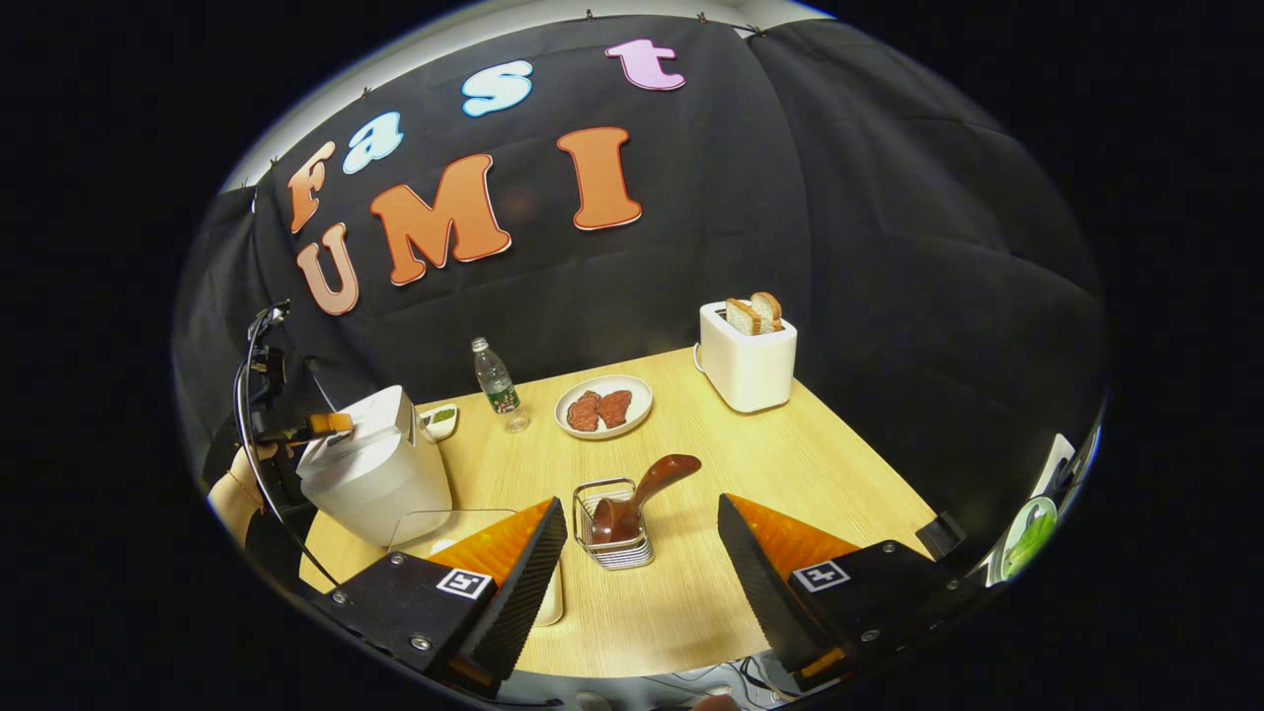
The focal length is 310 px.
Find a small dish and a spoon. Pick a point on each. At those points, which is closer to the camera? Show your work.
Small dish: pixel (607, 383), depth ≈ 69.4 cm
Spoon: pixel (616, 519), depth ≈ 30.3 cm
Depths: 30.3 < 69.4
Answer: spoon
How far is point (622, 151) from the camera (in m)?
0.579
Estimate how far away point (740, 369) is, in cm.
48.1
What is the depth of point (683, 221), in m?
0.681
